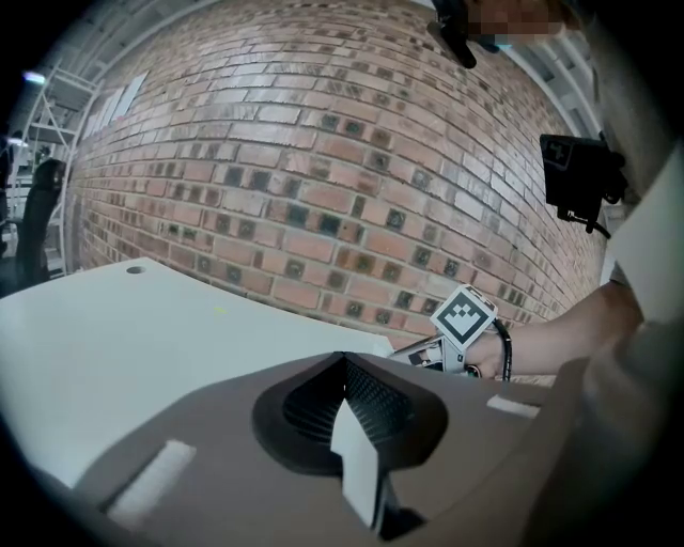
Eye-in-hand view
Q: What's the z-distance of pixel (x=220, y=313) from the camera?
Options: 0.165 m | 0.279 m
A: 0.279 m
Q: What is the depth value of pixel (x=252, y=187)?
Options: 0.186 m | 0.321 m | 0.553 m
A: 0.321 m
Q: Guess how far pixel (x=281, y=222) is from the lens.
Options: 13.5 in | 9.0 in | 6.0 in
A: 13.5 in
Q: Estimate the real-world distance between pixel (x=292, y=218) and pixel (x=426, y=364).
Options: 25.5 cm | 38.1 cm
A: 38.1 cm
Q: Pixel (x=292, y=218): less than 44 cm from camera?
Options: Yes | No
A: Yes
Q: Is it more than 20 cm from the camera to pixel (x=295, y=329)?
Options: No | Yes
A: Yes
